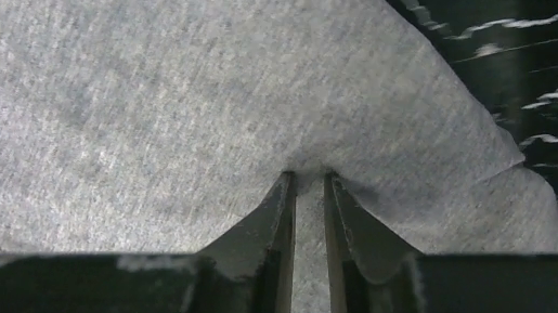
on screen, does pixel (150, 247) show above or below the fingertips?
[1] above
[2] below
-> 2
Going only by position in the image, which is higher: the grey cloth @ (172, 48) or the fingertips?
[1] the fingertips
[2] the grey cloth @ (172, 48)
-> 2
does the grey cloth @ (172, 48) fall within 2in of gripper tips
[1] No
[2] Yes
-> 1
